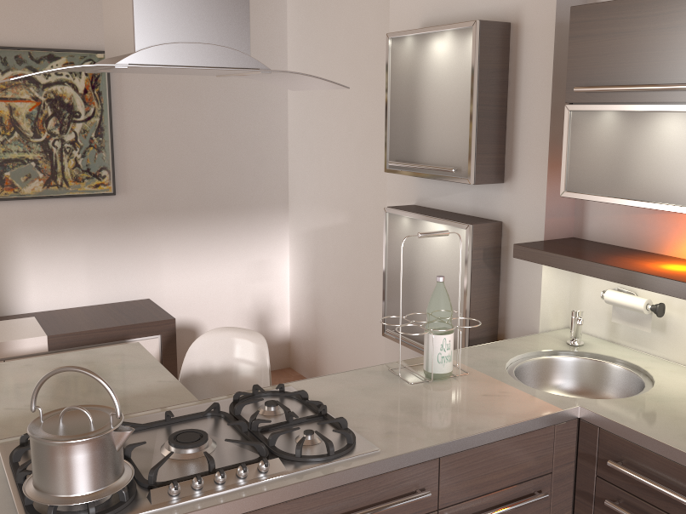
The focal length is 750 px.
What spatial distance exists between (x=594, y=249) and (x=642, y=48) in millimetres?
724

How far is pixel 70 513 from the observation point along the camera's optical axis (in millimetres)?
1552

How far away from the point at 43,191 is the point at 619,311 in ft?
10.1

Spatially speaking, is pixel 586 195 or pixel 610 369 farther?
pixel 610 369

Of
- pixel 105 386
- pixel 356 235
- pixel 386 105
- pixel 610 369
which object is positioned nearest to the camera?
pixel 105 386

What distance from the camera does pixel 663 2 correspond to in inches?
80.3

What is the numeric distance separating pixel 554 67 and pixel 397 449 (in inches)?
59.4

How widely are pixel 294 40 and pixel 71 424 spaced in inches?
138

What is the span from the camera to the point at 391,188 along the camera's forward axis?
3591mm

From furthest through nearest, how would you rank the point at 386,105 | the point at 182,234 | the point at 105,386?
the point at 182,234
the point at 386,105
the point at 105,386

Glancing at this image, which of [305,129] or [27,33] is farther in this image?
[305,129]

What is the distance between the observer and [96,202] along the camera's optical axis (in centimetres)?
432

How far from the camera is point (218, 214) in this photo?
469 centimetres

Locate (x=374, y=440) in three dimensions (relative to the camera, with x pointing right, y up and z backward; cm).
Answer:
(8, -46, -191)

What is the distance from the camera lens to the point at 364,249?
4.15 m

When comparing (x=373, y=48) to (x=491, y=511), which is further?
(x=373, y=48)

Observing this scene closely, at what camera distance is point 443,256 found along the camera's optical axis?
9.90 feet

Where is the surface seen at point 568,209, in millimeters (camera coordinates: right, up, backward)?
(840, 176, -2787)

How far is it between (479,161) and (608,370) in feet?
2.90

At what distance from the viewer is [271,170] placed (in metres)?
4.82

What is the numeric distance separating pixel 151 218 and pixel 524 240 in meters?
2.46

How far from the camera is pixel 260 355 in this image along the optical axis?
9.70 feet

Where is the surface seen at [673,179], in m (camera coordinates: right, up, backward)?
(0.92, 0.22, -2.07)
